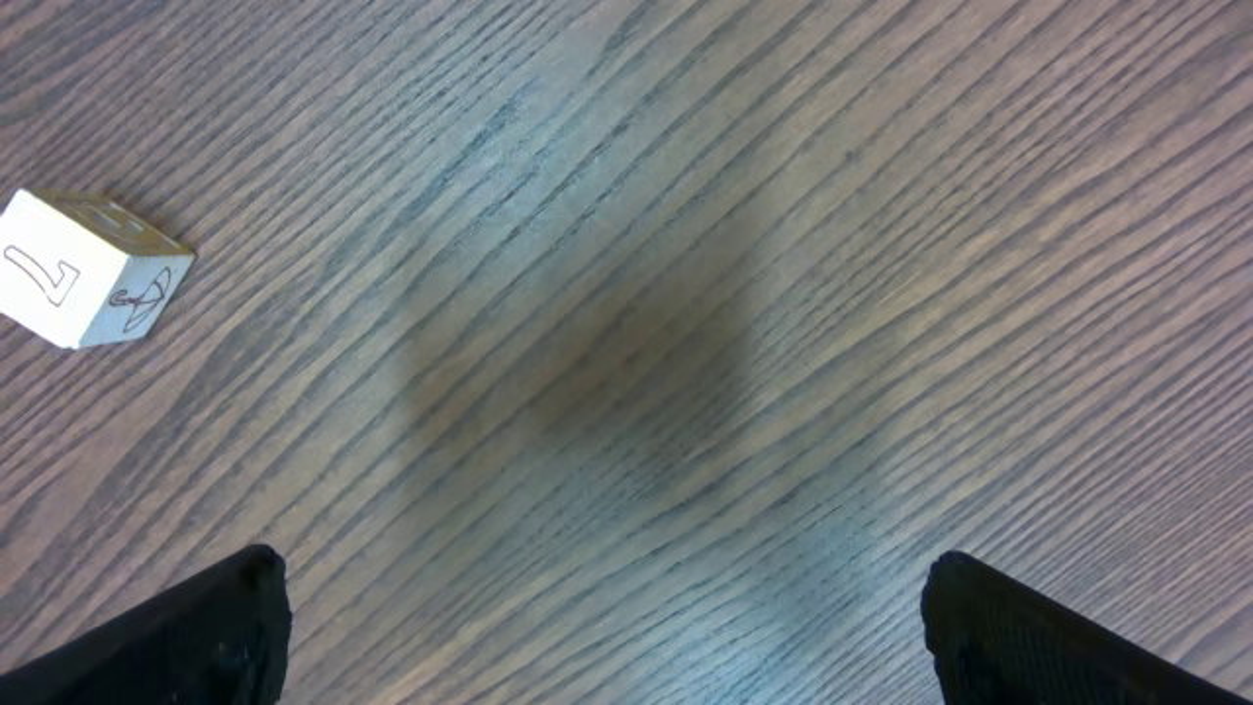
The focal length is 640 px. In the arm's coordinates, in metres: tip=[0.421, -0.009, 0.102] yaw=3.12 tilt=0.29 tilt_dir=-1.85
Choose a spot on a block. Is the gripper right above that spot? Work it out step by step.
Block: at (92, 267)
Spot straight below the gripper: (596, 410)
Offset right in the image ≈ -0.129 m
Offset up in the image ≈ 0.045 m
Image right, in the arm's axes = (cos(yaw), sin(yaw)) = (cos(3.12), sin(3.12)) = (-1.000, 0.022)
Image up, in the arm's axes = (-sin(yaw), cos(yaw)) = (-0.022, -1.000)
Move = offset right * image right + offset up * image up = -0.129 * (-1.000, 0.022) + 0.045 * (-0.022, -1.000) = (0.128, -0.048) m
New position = tip + move = (0.421, -0.009) + (0.128, -0.048) = (0.549, -0.057) m
Length of the move = sqrt(0.128^2 + (-0.048)^2) = 0.137 m
Lined up (within 0.02 m)? 0.137 >= 0.02, so no
